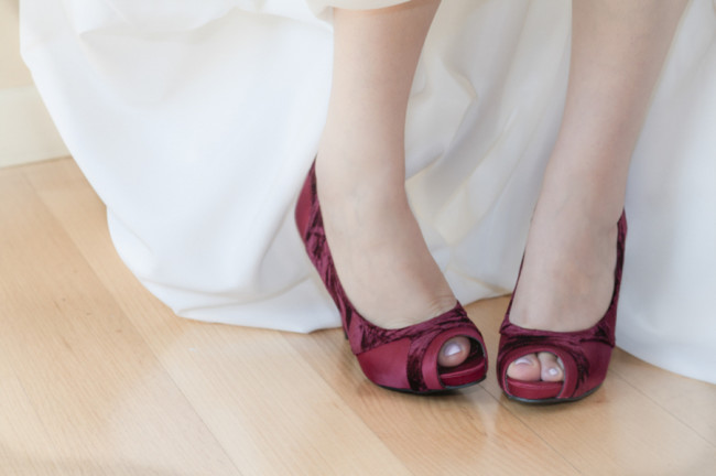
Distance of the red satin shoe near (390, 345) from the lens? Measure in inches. 41.0 inches
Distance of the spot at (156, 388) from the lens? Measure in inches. 41.8 inches
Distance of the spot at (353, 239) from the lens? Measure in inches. 41.3 inches
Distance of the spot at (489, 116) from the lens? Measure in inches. 46.6 inches
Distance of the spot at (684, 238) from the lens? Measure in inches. 43.3 inches
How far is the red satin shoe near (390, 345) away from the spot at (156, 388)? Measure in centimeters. 20.1 centimeters
